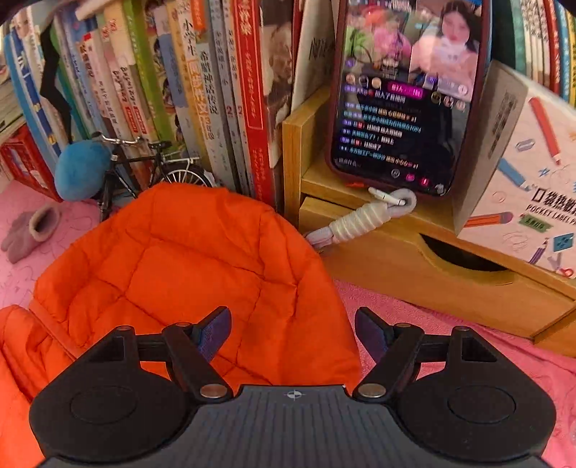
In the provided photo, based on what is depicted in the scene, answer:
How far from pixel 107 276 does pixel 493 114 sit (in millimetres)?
267

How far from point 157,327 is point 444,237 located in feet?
0.616

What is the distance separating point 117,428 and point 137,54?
0.788 ft

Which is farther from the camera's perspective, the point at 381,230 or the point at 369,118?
the point at 381,230

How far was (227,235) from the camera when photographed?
16.8cm

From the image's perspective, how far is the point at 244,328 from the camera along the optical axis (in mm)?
160

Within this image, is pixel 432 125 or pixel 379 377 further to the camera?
pixel 432 125

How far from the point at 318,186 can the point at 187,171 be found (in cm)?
13.3

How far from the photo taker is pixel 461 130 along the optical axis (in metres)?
0.098

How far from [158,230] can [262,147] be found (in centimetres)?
10.3

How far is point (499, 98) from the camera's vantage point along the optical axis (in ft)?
0.250

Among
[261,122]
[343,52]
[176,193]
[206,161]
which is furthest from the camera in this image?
[206,161]

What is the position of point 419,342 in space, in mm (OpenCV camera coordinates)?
(42, 31, 78)

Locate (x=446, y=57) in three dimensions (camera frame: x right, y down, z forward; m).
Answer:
(0.067, -0.084, 0.082)

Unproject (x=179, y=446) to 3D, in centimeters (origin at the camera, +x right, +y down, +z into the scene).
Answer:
(-2.1, 3.7, 3.7)

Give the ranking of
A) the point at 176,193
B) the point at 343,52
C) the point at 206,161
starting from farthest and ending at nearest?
the point at 206,161, the point at 176,193, the point at 343,52

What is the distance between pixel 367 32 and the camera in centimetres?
8.9

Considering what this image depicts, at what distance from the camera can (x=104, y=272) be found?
17.8 cm

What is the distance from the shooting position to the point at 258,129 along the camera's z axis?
0.134 meters

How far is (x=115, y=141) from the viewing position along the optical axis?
0.680 ft

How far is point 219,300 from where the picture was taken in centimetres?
16.8

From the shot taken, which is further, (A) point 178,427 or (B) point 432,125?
(B) point 432,125

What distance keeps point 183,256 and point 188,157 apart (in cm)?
9.7
